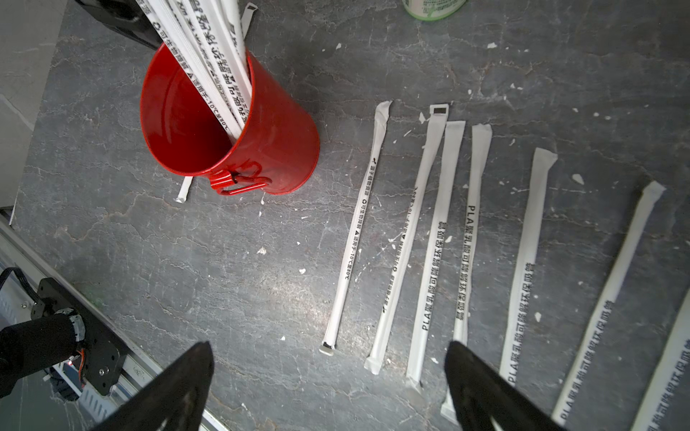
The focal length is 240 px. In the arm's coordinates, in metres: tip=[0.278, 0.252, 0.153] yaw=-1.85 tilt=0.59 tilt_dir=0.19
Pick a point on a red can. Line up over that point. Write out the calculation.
Red can: at (271, 159)
Where the gripper would land: (377, 281)
Gap right in the picture ≈ -0.067 m
Gap up in the picture ≈ 0.094 m
Picture right, in the arm's axes = (cos(yaw), sin(yaw)) = (cos(-1.85), sin(-1.85)) = (-0.276, -0.961)
Picture up, in the arm's axes = (-sin(yaw), cos(yaw)) = (0.961, -0.276)
Move = gap right * picture right + gap up * picture up = -0.067 * (-0.276, -0.961) + 0.094 * (0.961, -0.276) = (0.109, 0.038) m
Goal = tip + move = (0.278, 0.252) + (0.109, 0.038) = (0.387, 0.290) m
Length of the move = sqrt(0.109^2 + 0.038^2) = 0.115 m
Lined up already (within 0.02 m)? 0.115 >= 0.02, so no
